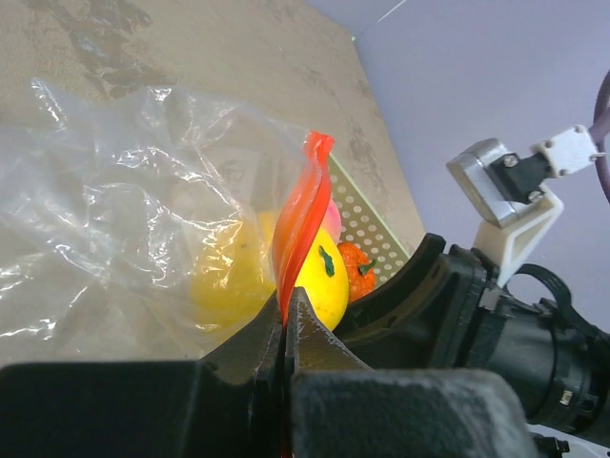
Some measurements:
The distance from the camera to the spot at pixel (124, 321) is 243 millimetres.
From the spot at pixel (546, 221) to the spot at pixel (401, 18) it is 746 millimetres.
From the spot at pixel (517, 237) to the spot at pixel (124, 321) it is 239 millimetres.
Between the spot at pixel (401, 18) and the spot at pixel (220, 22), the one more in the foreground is the spot at pixel (220, 22).
